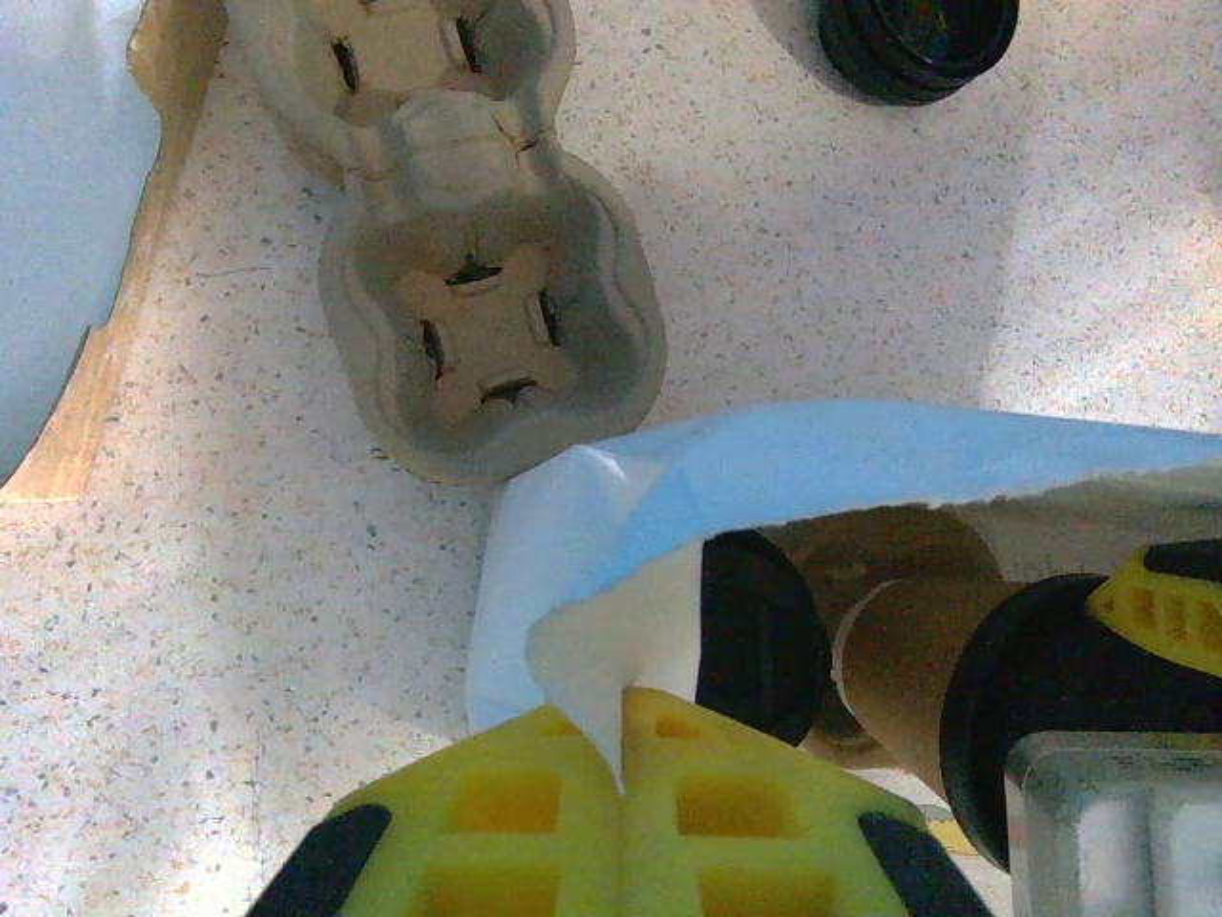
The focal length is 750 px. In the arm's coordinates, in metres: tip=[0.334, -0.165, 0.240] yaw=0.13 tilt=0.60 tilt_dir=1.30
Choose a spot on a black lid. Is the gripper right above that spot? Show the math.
Black lid: at (766, 654)
Where the gripper would land: (483, 578)
Error right in the image ≈ 0.078 m
Error up in the image ≈ -0.015 m
Image right, in the arm's axes = (cos(yaw), sin(yaw)) = (cos(0.13), sin(0.13)) = (0.992, 0.130)
Image up, in the arm's axes = (-sin(yaw), cos(yaw)) = (-0.130, 0.992)
Move = error right · image right + error up · image up = 0.078 · (0.992, 0.130) + (-0.015) · (-0.130, 0.992) = (0.079, -0.005) m
Goal = tip + move = (0.334, -0.165) + (0.079, -0.005) = (0.413, -0.170) m
Length of the move = √(0.079² + (-0.005)²) = 0.079 m
Lined up (within 0.02 m)? 0.079 ≥ 0.02, so no
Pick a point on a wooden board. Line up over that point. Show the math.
Wooden board: at (176, 42)
Where the gripper would land: (483, 578)
Error right in the image ≈ -0.113 m
Error up in the image ≈ 0.190 m
Image right, in the arm's axes = (cos(yaw), sin(yaw)) = (cos(0.13), sin(0.13)) = (0.992, 0.130)
Image up, in the arm's axes = (-sin(yaw), cos(yaw)) = (-0.130, 0.992)
Move = error right · image right + error up · image up = -0.113 · (0.992, 0.130) + 0.190 · (-0.130, 0.992) = (-0.137, 0.174) m
Goal = tip + move = (0.334, -0.165) + (-0.137, 0.174) = (0.197, 0.009) m
Length of the move = √((-0.137)² + 0.174²) = 0.221 m
Lined up before the move (within 0.02 m)? 0.221 ≥ 0.02, so no
